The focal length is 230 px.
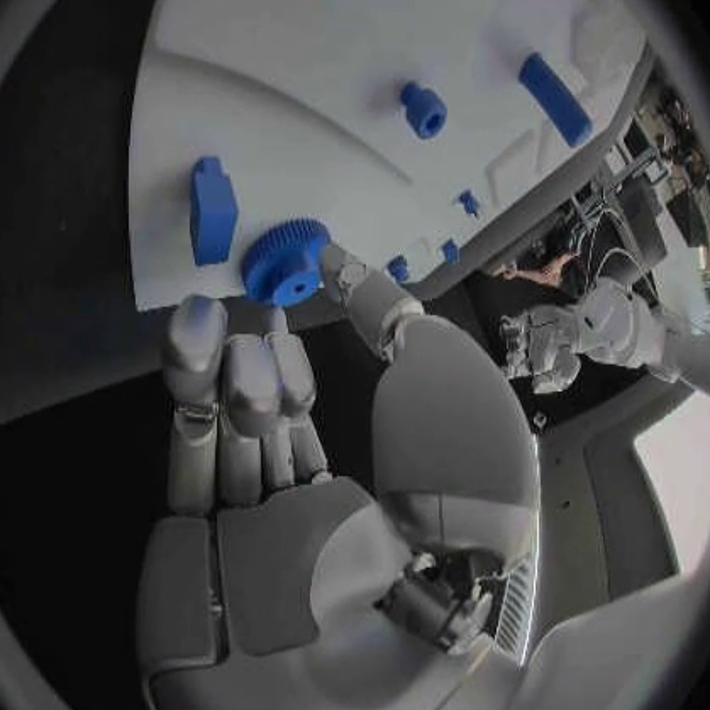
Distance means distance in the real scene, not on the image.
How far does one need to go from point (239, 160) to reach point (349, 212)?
7.8 centimetres

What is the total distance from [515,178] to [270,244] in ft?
0.82

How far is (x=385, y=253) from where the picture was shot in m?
0.22

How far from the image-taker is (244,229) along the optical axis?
99 millimetres

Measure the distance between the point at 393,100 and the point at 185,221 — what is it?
0.09 meters

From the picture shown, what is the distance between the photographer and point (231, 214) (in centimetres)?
5.8

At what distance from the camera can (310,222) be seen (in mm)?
117

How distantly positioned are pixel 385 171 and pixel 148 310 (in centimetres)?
15.4

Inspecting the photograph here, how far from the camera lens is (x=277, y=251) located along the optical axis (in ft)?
0.35

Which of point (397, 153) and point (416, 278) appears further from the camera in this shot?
point (416, 278)

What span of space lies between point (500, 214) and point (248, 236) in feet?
1.17

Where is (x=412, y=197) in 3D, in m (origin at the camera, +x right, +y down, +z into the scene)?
(0.044, -0.091, 0.150)

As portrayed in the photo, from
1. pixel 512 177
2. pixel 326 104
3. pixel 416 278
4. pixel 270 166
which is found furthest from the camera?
pixel 416 278

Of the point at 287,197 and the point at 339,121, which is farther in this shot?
the point at 287,197

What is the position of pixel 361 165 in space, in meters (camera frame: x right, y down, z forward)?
(0.005, -0.077, 0.101)

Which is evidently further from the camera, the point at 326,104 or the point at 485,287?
the point at 485,287

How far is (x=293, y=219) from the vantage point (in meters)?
0.11

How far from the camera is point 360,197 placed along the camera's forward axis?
0.407 ft

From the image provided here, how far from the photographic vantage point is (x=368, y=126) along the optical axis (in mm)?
69

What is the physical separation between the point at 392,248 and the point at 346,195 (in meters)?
0.11

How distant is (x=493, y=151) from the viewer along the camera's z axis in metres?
0.13

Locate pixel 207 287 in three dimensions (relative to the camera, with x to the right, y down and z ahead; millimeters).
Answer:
(-88, -33, 117)

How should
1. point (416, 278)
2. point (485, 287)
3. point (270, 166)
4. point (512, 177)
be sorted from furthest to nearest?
point (485, 287) → point (416, 278) → point (512, 177) → point (270, 166)
